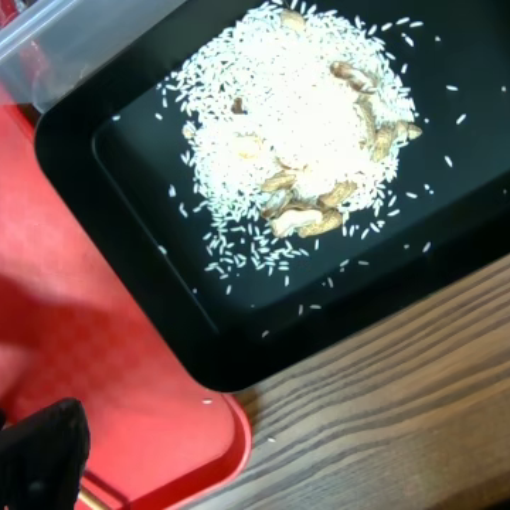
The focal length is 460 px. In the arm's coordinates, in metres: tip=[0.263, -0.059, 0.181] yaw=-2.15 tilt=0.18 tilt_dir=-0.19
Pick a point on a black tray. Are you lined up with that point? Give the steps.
Black tray: pixel (502, 200)
Going straight down, the gripper lands at: (331, 232)
Gap right in the image ~ 0.098 m
Gap up in the image ~ 0.021 m
Image right, in the arm's axes = (cos(yaw), sin(yaw)) = (cos(-2.15), sin(-2.15)) = (-0.547, -0.837)
Image up, in the arm's axes = (-sin(yaw), cos(yaw)) = (0.837, -0.547)
Move = gap right * image right + gap up * image up = 0.098 * (-0.547, -0.837) + 0.021 * (0.837, -0.547) = (-0.036, -0.094) m
New position = tip + move = (0.263, -0.059) + (-0.036, -0.094) = (0.227, -0.153) m
Length of the move = sqrt((-0.036)**2 + (-0.094)**2) = 0.101 m
Lined up (within 0.02 m)? 0.101 >= 0.02, so no
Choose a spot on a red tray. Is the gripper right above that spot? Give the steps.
Red tray: pixel (33, 325)
Going straight down, the gripper lands at: (331, 232)
Gap right in the image ~ -0.206 m
Gap up in the image ~ -0.071 m
Image right, in the arm's axes = (cos(yaw), sin(yaw)) = (cos(-2.15), sin(-2.15)) = (-0.547, -0.837)
Image up, in the arm's axes = (-sin(yaw), cos(yaw)) = (0.837, -0.547)
Move = gap right * image right + gap up * image up = -0.206 * (-0.547, -0.837) + (-0.071) * (0.837, -0.547) = (0.053, 0.211) m
New position = tip + move = (0.263, -0.059) + (0.053, 0.211) = (0.316, 0.152) m
Length of the move = sqrt(0.053**2 + 0.211**2) = 0.218 m
Lined up (within 0.02 m)? 0.218 >= 0.02, so no
